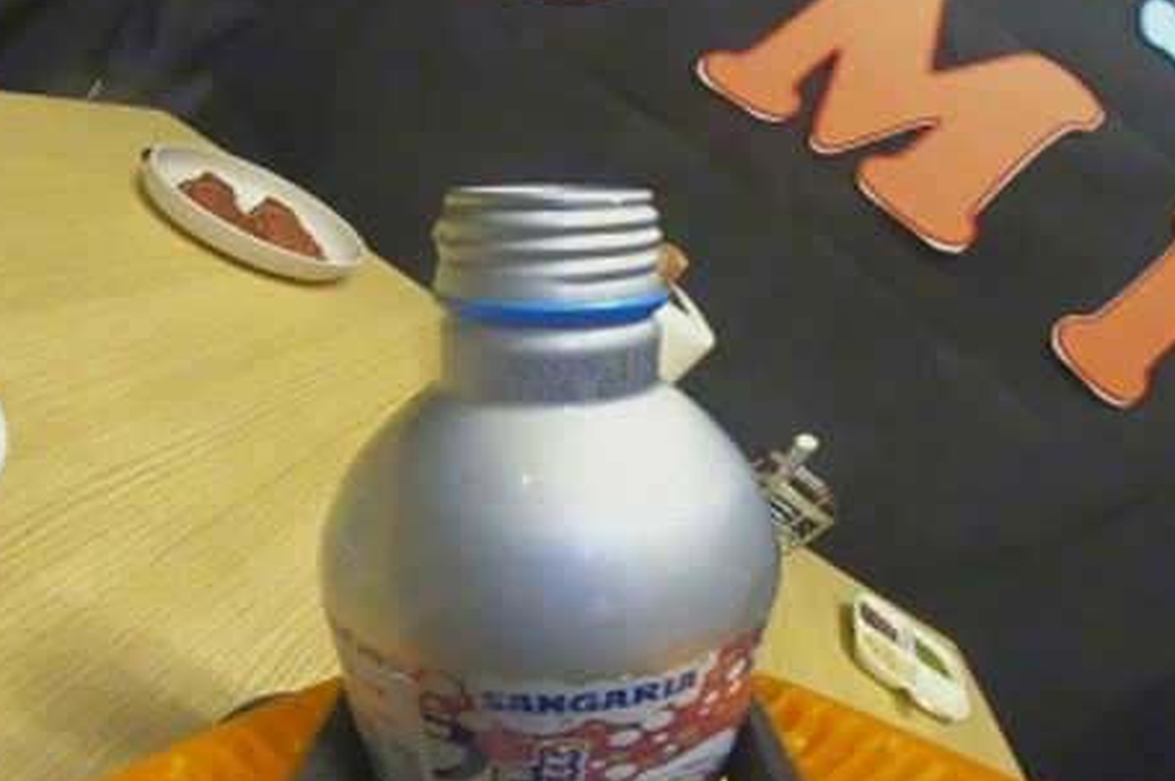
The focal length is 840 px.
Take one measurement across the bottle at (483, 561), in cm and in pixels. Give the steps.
Actual span: about 6.3 cm
Endpoints: (322, 561), (777, 561)
Span in the image = 777 - 322 = 455 px
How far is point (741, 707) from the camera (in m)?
0.12
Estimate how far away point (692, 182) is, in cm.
88.2
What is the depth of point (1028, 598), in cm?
82.4
